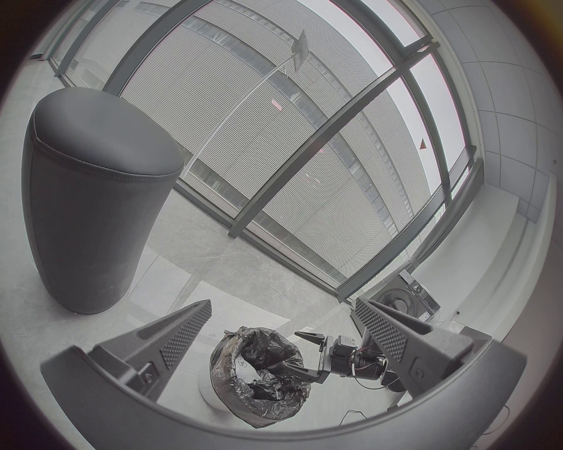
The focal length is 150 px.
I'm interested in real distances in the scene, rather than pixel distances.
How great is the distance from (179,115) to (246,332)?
3.961 feet

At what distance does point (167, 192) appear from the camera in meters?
0.212

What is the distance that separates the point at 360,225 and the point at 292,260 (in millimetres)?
718

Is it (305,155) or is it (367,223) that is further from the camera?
(367,223)

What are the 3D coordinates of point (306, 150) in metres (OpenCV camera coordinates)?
(0.153, -0.466, 0.870)

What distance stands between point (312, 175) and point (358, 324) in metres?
1.599

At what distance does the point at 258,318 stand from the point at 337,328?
868mm

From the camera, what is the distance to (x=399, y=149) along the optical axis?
1027mm

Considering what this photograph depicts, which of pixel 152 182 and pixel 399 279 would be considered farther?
pixel 399 279

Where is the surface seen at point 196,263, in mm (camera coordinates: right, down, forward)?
(-394, 174, 639)

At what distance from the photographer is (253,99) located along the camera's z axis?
76.7cm

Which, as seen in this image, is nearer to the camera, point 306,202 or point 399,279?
point 306,202

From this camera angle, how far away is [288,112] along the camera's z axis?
0.829 metres

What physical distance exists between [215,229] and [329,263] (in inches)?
44.27

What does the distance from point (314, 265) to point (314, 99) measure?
1.405m

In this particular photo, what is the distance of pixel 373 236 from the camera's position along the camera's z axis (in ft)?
4.705

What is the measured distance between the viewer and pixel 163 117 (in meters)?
0.708

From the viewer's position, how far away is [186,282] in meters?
0.528

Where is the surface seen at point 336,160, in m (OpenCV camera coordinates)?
(0.400, -0.480, 1.015)

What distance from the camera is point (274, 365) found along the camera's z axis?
0.325m

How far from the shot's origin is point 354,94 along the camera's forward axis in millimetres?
787

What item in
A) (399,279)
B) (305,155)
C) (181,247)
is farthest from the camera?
(399,279)

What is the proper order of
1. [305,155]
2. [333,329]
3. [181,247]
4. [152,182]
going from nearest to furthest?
1. [152,182]
2. [181,247]
3. [305,155]
4. [333,329]
